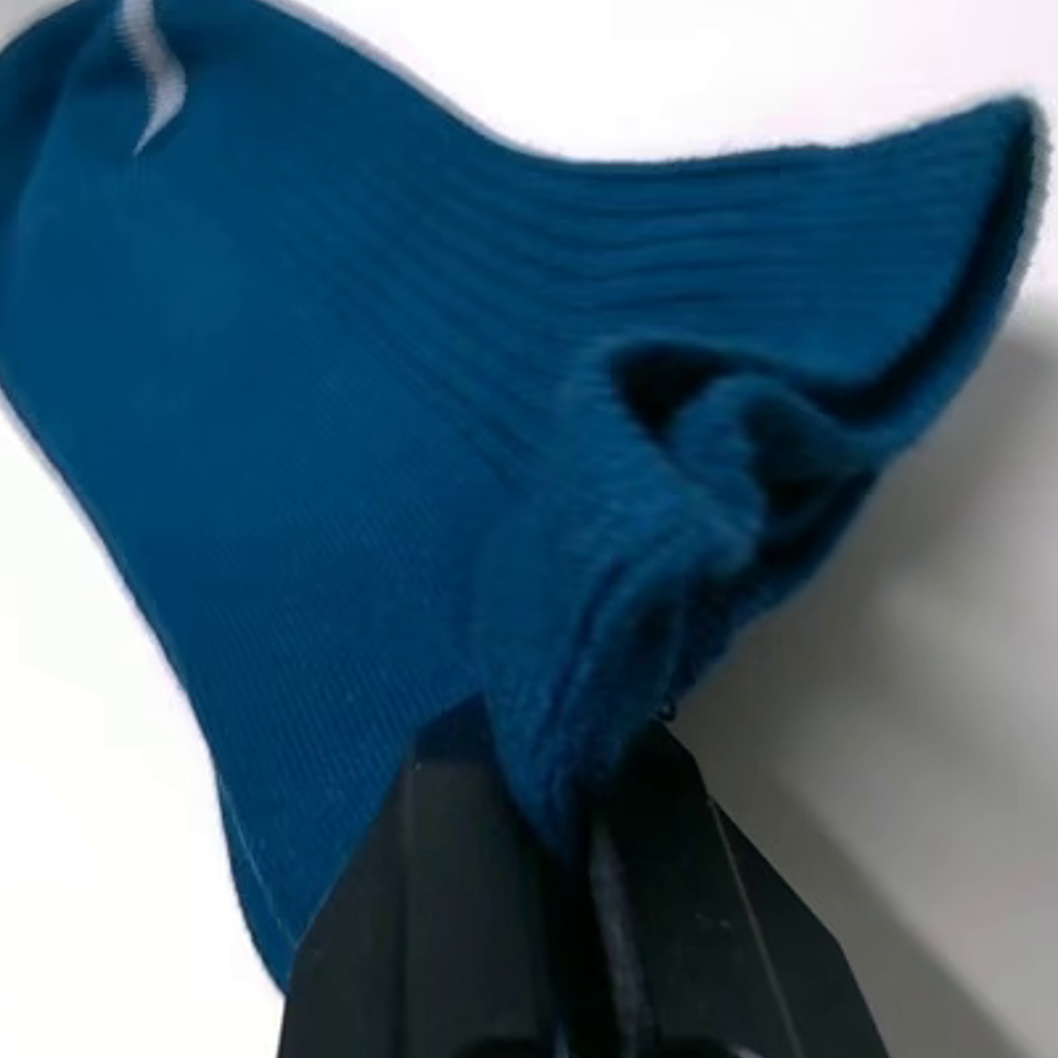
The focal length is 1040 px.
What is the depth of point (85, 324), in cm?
18.0
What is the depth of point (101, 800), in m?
0.137
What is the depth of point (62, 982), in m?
0.130
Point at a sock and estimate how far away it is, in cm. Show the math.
Position in the image: (427, 416)
Edges: (99, 530), (1023, 101)
Apparent size = sqrt((1023 - 99)^2 + (530 - 101)^2) = 1019 px
Physical size: about 12.7 cm
Distance = focal length * physical size / apparent size = 1040 * 12.7 / 1019 = 13.0 cm
